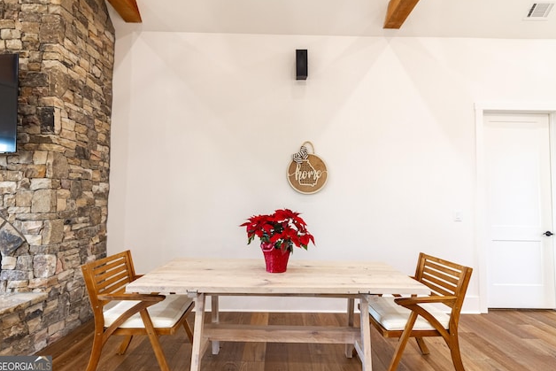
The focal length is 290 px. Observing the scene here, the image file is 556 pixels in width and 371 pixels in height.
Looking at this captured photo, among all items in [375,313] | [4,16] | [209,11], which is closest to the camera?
[375,313]

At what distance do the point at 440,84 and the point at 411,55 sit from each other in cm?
46

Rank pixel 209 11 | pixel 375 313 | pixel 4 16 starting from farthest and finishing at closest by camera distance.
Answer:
pixel 209 11 > pixel 4 16 > pixel 375 313

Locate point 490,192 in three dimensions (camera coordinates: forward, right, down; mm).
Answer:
(3253, 2371, 78)

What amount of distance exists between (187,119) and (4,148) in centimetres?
152

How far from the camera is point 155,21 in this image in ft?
10.3

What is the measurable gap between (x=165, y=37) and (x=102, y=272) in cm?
258

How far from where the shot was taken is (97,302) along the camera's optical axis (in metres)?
1.70

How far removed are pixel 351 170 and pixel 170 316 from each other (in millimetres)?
2240

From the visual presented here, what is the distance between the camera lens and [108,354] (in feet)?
7.27

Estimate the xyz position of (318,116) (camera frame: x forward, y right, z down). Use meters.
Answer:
(3.21, 0.44, -0.76)

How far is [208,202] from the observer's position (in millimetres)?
3166

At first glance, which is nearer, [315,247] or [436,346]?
[436,346]

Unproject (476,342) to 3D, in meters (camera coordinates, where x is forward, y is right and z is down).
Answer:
(2.49, 1.70, 1.34)

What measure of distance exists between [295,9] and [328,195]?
198 centimetres

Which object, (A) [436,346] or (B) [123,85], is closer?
(A) [436,346]

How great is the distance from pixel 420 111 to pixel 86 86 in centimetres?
342

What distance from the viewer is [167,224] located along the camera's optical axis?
10.3ft

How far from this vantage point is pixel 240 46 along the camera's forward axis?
3.23 metres

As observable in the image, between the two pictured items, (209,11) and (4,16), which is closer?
(4,16)

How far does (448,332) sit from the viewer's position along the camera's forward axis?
5.80ft

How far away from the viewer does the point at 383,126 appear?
3217 millimetres

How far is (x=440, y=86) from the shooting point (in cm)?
324
